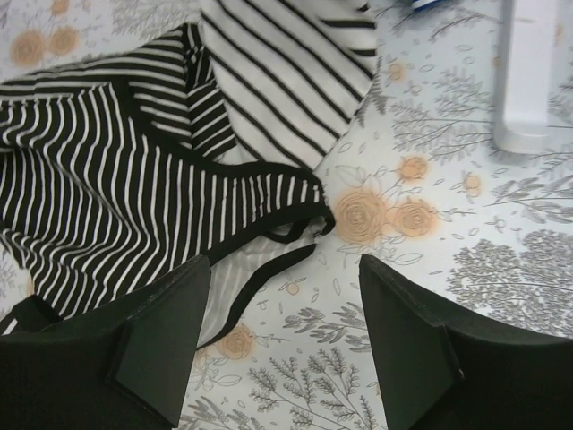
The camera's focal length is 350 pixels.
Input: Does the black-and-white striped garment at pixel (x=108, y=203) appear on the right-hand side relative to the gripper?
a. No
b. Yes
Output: a
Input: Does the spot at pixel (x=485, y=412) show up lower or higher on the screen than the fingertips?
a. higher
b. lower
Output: b
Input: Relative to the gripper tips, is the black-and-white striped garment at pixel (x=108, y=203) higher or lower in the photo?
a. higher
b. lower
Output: a
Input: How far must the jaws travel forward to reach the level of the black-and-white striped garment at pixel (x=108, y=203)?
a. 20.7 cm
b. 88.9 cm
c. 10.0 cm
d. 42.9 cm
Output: c
